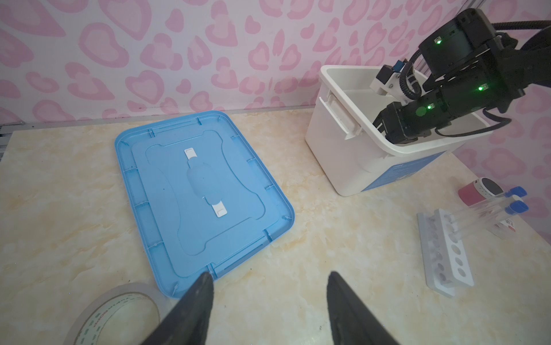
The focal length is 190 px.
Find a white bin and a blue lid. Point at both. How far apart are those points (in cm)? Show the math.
White bin: at (362, 162), depth ≈ 34.5 cm
Blue lid: at (213, 209), depth ≈ 35.3 cm
Difference across the image ≈ 28.1 cm
Depth difference = 35.3 - 34.5 = 0.8 cm
Distance = sqrt(difference across the image^2 + depth difference^2) = sqrt(28.1^2 + 0.8^2) = 28.1 cm
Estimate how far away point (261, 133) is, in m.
0.502
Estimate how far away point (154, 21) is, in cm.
35.6
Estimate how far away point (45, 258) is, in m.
0.267
